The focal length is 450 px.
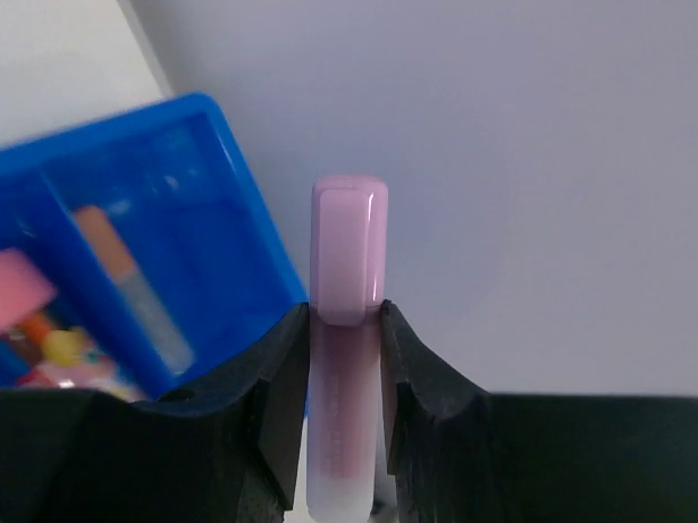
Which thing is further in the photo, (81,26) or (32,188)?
(81,26)

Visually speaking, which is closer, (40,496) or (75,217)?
(40,496)

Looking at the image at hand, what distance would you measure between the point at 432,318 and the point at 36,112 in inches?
11.23

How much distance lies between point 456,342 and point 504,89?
18.3 centimetres

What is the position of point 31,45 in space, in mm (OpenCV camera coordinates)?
(-182, -124, 257)

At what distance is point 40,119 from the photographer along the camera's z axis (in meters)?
0.257

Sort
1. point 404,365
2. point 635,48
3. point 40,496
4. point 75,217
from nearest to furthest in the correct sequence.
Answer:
1. point 40,496
2. point 404,365
3. point 635,48
4. point 75,217

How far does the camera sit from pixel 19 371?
0.215 metres

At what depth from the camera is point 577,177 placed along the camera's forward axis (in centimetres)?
23.7

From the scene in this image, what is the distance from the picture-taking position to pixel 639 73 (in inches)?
7.93

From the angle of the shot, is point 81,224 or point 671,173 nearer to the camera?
point 671,173

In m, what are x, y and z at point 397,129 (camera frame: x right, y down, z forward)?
(0.031, -0.083, 0.279)

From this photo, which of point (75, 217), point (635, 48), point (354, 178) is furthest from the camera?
point (75, 217)

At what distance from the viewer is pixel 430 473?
0.053 m

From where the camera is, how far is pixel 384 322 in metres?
0.125

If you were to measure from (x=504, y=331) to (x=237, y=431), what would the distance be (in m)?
0.275

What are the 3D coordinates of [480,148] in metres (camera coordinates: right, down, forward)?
(0.077, -0.066, 0.257)

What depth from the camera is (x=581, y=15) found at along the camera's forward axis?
20.3 cm

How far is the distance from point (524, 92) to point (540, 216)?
0.071 metres

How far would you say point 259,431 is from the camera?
76 millimetres

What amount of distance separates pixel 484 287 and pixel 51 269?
25.9cm

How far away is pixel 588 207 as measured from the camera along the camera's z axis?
0.241m

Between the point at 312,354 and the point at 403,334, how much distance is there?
0.040 metres
